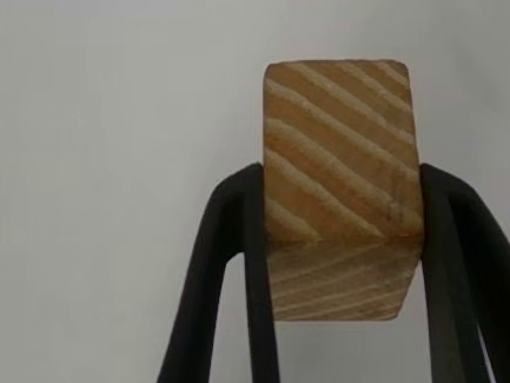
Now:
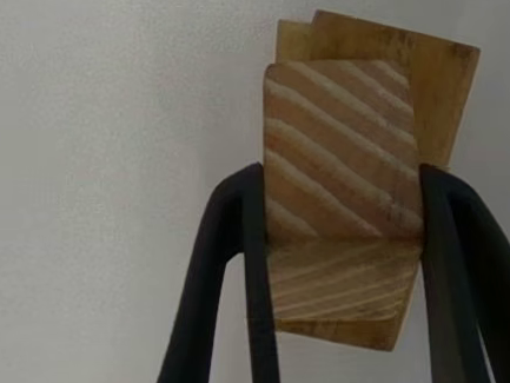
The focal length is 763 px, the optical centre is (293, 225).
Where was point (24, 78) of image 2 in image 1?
out of view
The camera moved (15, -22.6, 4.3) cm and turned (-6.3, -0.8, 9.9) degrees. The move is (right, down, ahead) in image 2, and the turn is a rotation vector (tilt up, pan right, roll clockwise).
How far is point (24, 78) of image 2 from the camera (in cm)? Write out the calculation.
Same point in image 1: out of view, so can't triangulate
Depth ≈ 17.2 cm
